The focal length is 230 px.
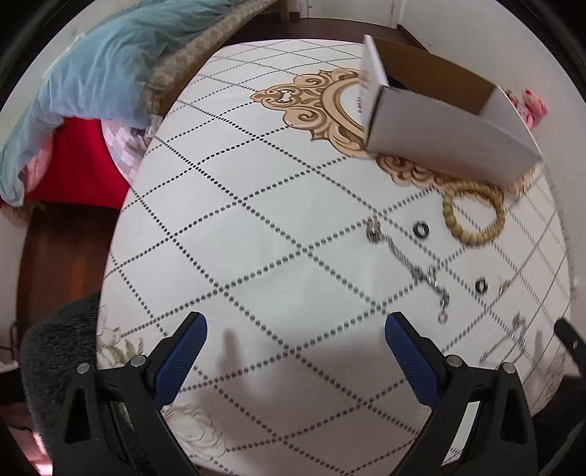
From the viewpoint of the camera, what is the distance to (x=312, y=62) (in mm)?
229

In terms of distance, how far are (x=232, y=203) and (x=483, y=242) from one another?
0.22 meters

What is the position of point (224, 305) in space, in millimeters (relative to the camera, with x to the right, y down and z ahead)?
(-47, 39, 144)

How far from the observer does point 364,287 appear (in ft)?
0.47

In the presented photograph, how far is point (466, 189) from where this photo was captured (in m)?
0.16

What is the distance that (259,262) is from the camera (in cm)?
15.1

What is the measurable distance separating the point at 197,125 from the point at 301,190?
14.4 centimetres

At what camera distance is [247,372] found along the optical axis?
5.12 inches

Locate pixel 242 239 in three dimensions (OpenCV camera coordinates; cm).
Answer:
(-3.7, -0.7, 15.7)

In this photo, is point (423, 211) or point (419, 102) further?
point (423, 211)

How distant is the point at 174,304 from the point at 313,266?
104 mm

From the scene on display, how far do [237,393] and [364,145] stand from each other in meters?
0.22

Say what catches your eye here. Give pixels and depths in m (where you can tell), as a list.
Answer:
- table [278,234]: 0.157 m
- silver chain [410,264]

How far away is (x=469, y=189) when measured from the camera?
6.30 inches

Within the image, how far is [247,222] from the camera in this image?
160 mm

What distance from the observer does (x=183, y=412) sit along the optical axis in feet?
0.39

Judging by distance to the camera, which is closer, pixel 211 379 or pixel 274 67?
pixel 211 379
